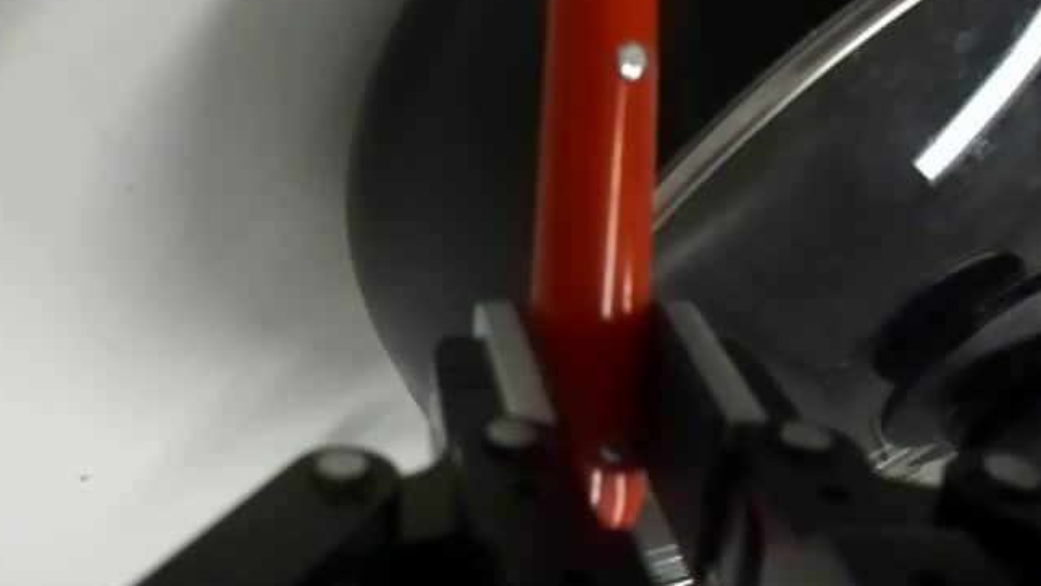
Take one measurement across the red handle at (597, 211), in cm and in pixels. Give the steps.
Actual span ≈ 1.5 cm
Opposite edges: (536, 209), (651, 213)
Span in the image = √((651 - 536)² + (213 - 209)²) = 115 px
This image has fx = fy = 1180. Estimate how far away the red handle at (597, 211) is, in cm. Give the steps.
Depth = focal length · actual span / span in the image = 1180 · 1.5 / 115 = 15.4 cm
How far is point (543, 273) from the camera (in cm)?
16.1
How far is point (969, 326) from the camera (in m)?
0.26
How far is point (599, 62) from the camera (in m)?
0.16
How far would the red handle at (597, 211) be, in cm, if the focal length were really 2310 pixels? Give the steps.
Depth = focal length · actual span / span in the image = 2310 · 1.5 / 115 = 30.1 cm
